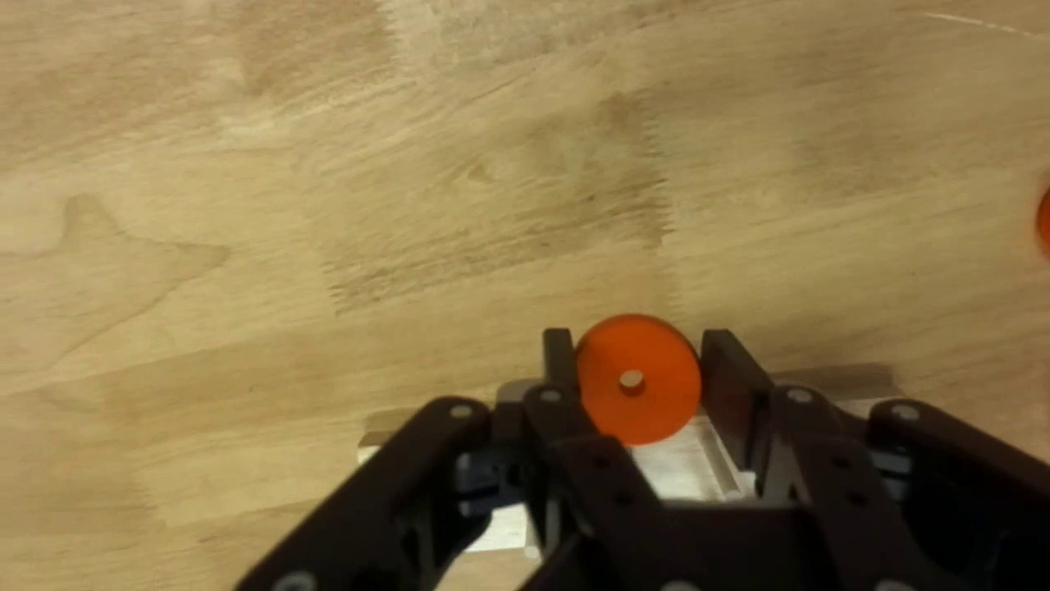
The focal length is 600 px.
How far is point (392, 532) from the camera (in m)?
0.088
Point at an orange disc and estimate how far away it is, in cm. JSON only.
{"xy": [636, 355], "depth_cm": 16.4}
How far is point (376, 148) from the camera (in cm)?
22.3
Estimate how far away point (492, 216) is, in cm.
22.8
